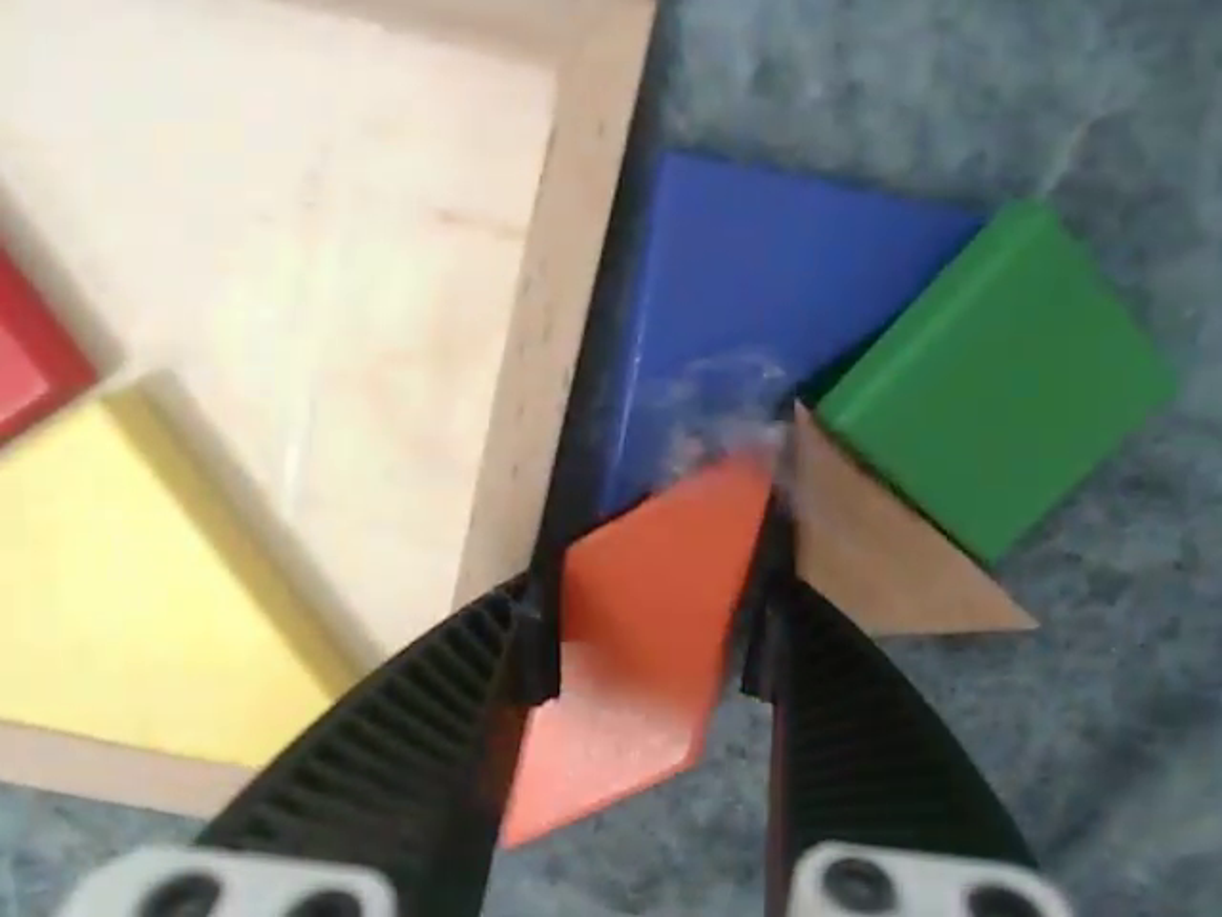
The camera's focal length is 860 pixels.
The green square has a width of 1.4 inches.
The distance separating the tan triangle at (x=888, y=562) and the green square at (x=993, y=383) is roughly 1.1 inches.
